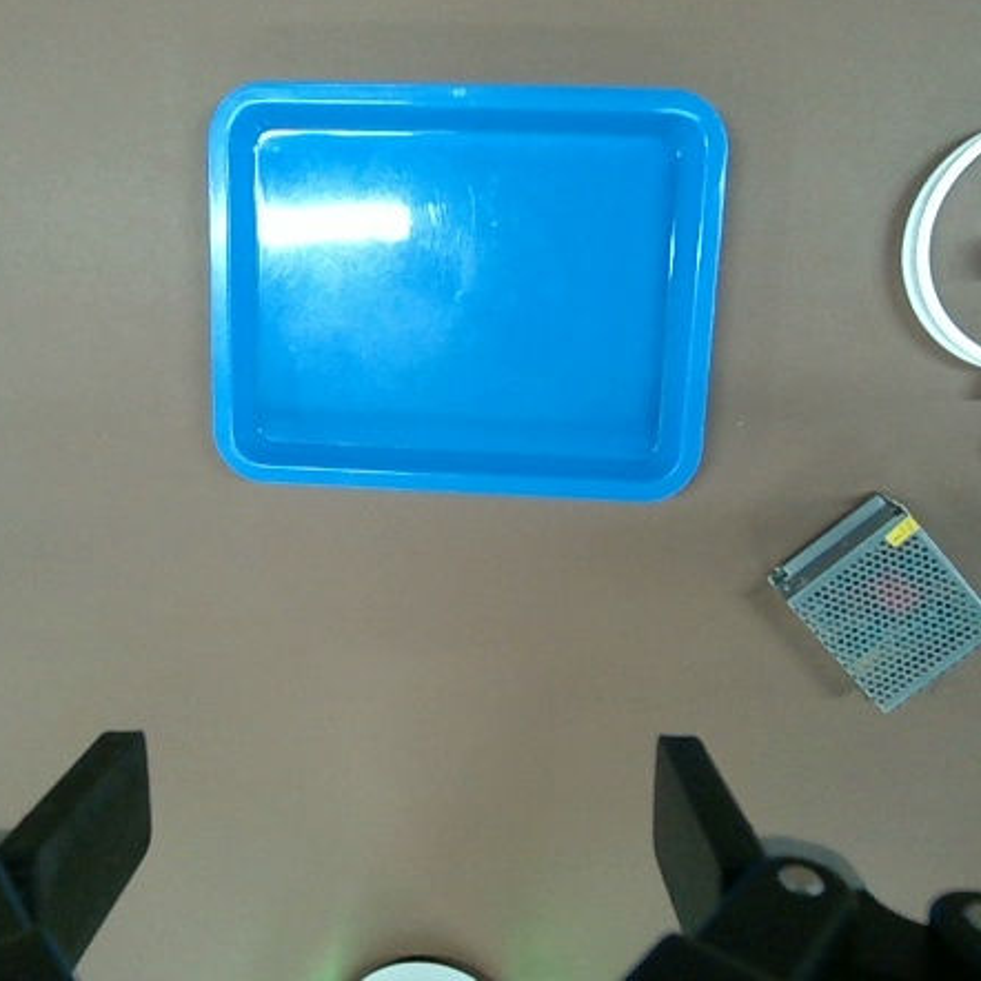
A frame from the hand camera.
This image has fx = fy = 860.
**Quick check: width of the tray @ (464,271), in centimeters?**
33.4

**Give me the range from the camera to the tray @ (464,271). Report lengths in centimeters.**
59.1

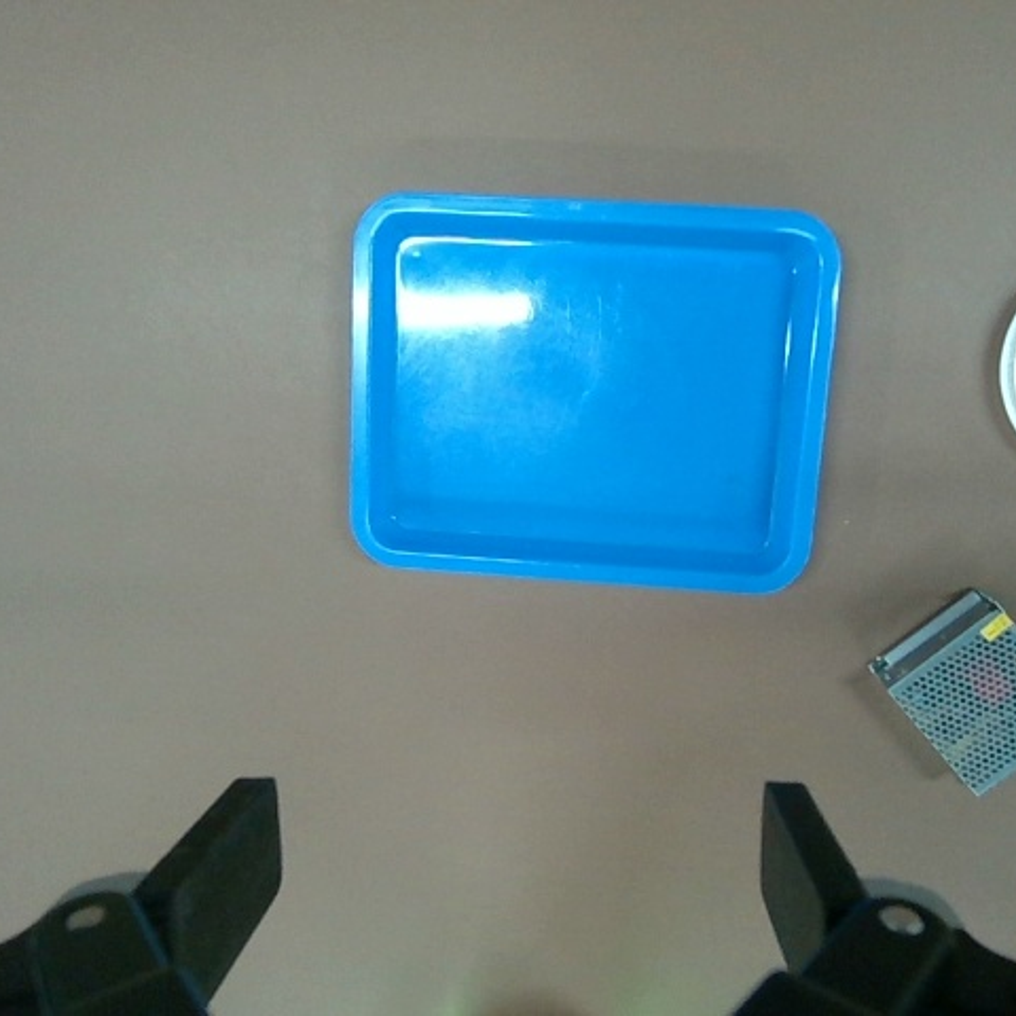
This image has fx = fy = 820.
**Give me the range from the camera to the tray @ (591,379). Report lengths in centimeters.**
60.1

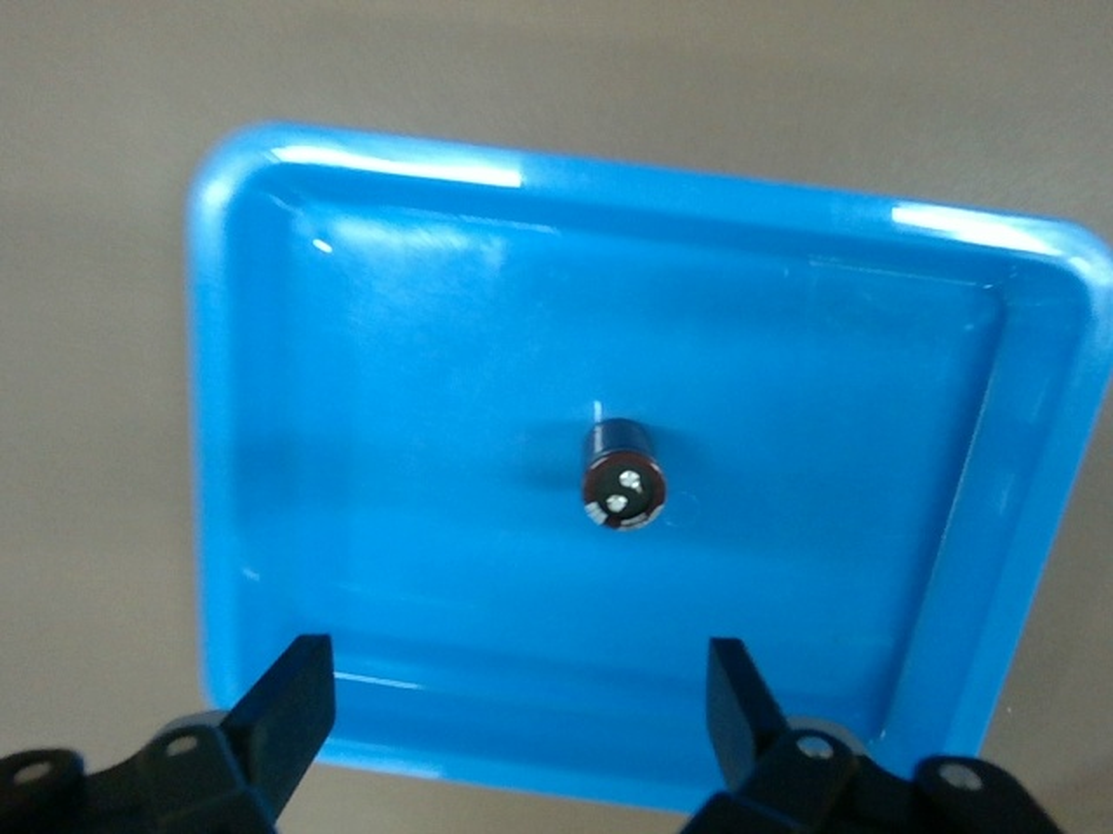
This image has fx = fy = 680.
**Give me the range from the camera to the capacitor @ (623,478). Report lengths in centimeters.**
23.6

